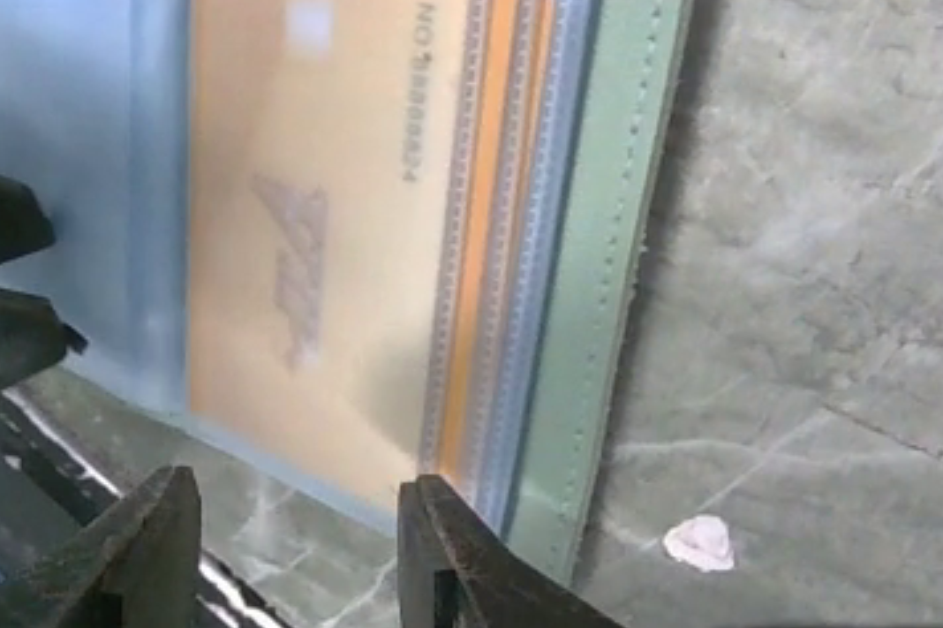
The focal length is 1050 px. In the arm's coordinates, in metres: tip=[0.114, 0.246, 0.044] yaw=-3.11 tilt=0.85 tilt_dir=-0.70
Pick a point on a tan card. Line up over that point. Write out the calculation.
Tan card: at (327, 70)
Going straight down, the gripper lands at: (403, 433)
Gap right in the image ≈ -0.015 m
Gap up in the image ≈ 0.055 m
Image right, in the arm's axes = (cos(yaw), sin(yaw)) = (cos(-3.11), sin(-3.11)) = (-1.000, -0.032)
Image up, in the arm's axes = (-sin(yaw), cos(yaw)) = (0.032, -1.000)
Move = gap right × image right + gap up × image up = -0.015 × (-1.000, -0.032) + 0.055 × (0.032, -1.000) = (0.017, -0.055) m
Target = tip + move = (0.114, 0.246) + (0.017, -0.055) = (0.131, 0.191) m
Distance to move = √(0.017² + (-0.055)²) = 0.058 m
Lined up to begin with (within 0.02 m)? 0.058 ≥ 0.02, so no
